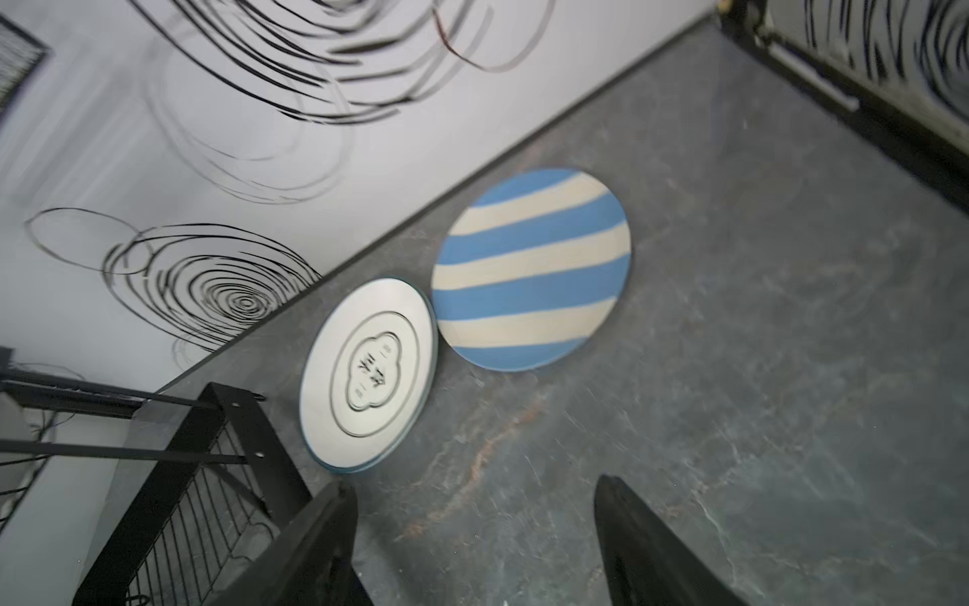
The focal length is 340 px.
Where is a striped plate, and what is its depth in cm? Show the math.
Pixel: (533, 259)
Edges: (451, 345), (611, 193)
Size in pixels = sqrt((611 - 451)^2 + (345 - 193)^2) = 221 px
True size ≈ 19.7 cm
Depth = focal length * true size / size in pixels = 340 * 19.7 / 221 = 30.3 cm
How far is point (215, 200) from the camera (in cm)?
43.5
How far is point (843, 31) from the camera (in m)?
0.269
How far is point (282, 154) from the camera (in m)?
0.401
